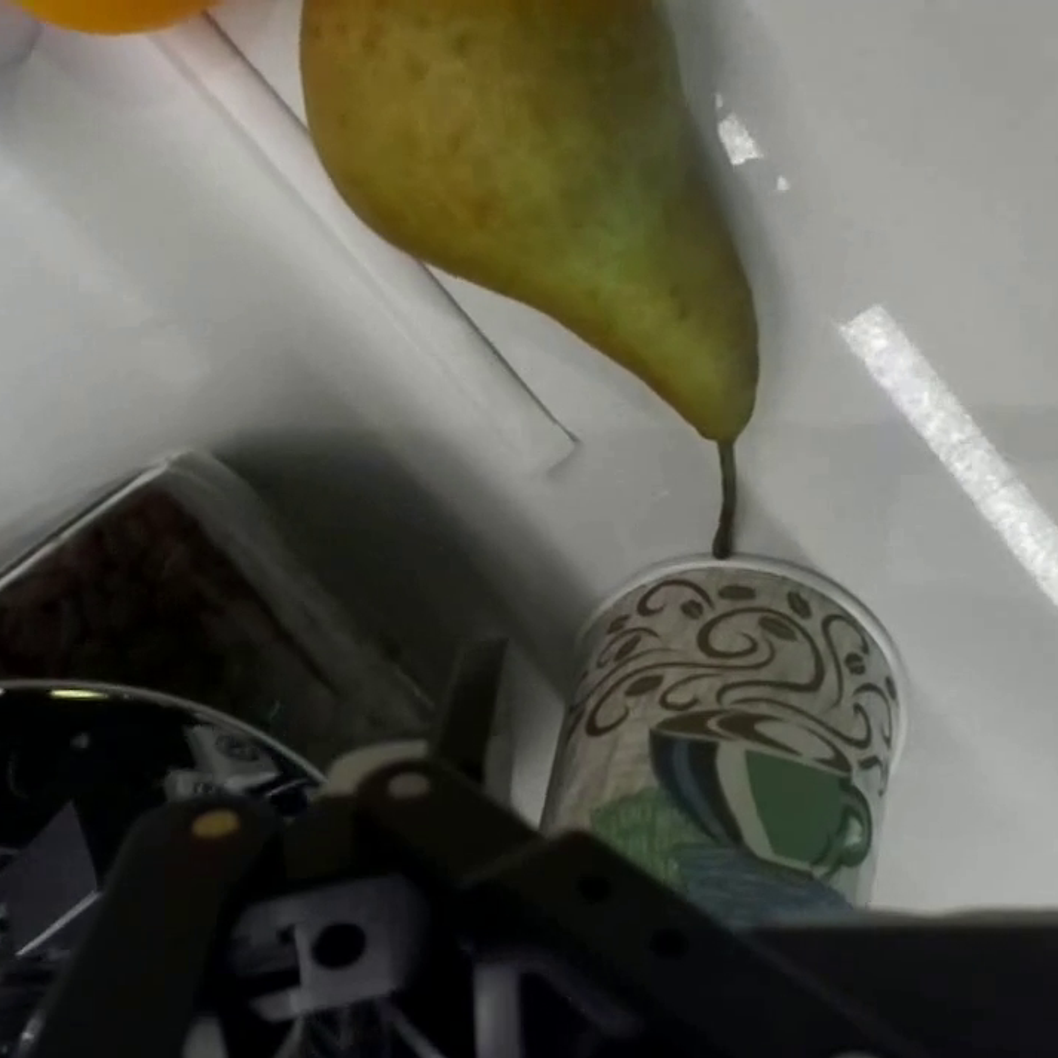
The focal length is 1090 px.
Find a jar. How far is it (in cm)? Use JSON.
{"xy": [134, 640], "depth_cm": 19.1}
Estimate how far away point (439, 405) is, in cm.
26.2
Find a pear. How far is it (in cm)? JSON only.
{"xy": [533, 193], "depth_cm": 17.9}
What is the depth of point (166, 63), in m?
0.237
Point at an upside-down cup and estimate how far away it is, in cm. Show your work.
Position in the image: (742, 699)
Edge pixels: (573, 698), (890, 769)
Size in the image = √((890 - 573)² + (769 - 698)²) = 325 px
Physical size ≈ 7.1 cm
Depth = focal length · physical size / size in the image = 1090 · 7.1 / 325 = 23.8 cm
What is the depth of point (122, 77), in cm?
24.1
